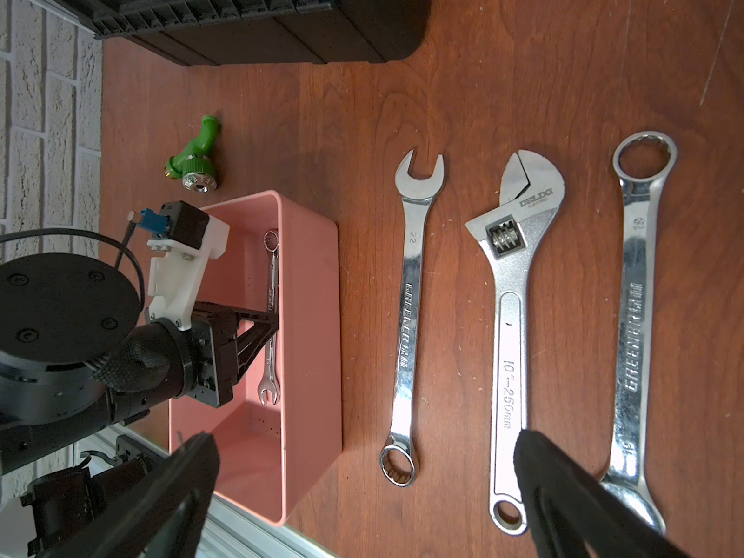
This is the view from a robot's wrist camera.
- The box at [309, 337] sideways from the fingers: how far?
[A] right 5.3 cm
[B] left 5.3 cm
- B
- Work out how far the box at [309, 337] is from the camera's viewpoint.
[A] 15.7 cm
[B] 9.8 cm
[C] 6.1 cm
[D] 25.2 cm
- D
